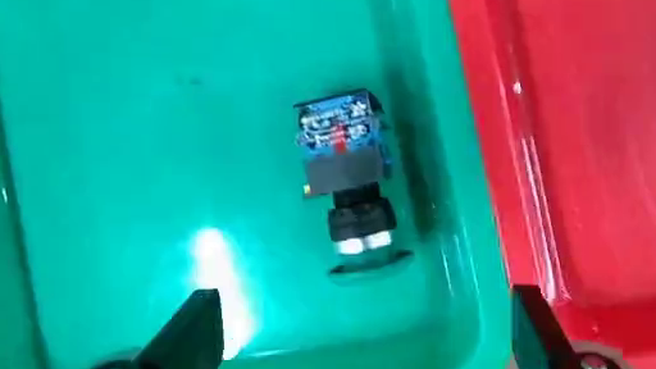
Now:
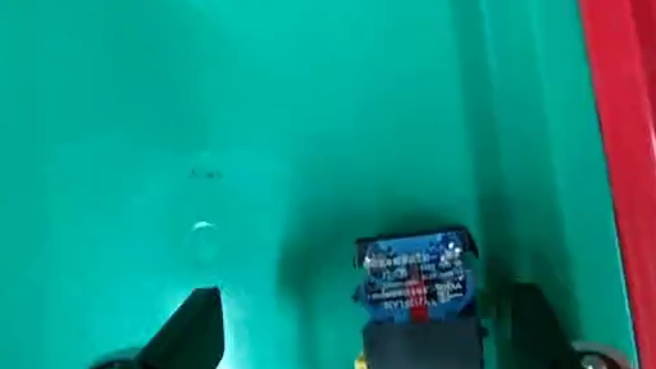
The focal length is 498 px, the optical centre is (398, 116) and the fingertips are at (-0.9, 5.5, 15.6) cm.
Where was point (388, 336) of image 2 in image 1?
[321, 164]
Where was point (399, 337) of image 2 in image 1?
[328, 164]
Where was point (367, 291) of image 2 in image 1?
[304, 138]
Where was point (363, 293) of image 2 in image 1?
[302, 139]
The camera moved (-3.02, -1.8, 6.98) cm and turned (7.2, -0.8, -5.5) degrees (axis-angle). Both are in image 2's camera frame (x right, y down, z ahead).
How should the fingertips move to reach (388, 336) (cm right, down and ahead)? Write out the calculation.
Match in image 1: (321, 164)
Lens distortion: small
Without the rotation = (321, 164) rotated by (-7.2, 0.8, 5.5) degrees = (319, 221)
Shift in y = 221 - 336 = -115 px
Pixels from centre = 221 - 116 = 105 px
Depth = (focal length * move down - pixels from centre * move ahead) / shift = (498 * (-1.8) - 105 * 6.98) / (-115) = (-896.4 - 732.9) / (-115) = -1629.3 / (-115) = 14.2 cm
Right of the camera = (x - centre x) * depth / focal length = (388 - 398) * 14.2 / 498 = -0.3 cm
Down from the camera = (y - centre y) * depth / focal length = (336 - 116) * 14.2 / 498 = 6.3 cm
Offset = (right, down, depth) - fingertips = (-0.3, 6.3, 14.2) - (-0.9, 5.5, 15.6) = (0.6, 0.8, -1.4) cm
If I closed now, would that point be between the fingertips? yes
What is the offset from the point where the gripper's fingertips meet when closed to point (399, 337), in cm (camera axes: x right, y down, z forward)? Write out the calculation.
Match in image 1: (328, 164)
Lens distortion: small
Without the rotation = (328, 164) rotated by (-7.2, 0.8, 5.5) degrees = (326, 221)
Shift in y = 221 - 337 = -116 px
Pixels from centre = 221 - 116 = 105 px
Depth = (focal length * move down - pixels from centre * move ahead) / shift = (498 * (-1.8) - 105 * 6.98) / (-116) = (-896.4 - 732.9) / (-116) = -1629.3 / (-116) = 14.0 cm
Right of the camera = (x - centre x) * depth / focal length = (399 - 398) * 14.0 / 498 = 0.0 cm
Down from the camera = (y - centre y) * depth / focal length = (337 - 116) * 14.0 / 498 = 6.2 cm
Offset = (right, down, depth) - fingertips = (0.0, 6.2, 14.0) - (-0.9, 5.5, 15.6) = (0.9, 0.7, -1.6) cm
If I closed now, would that point be between the fingertips? yes
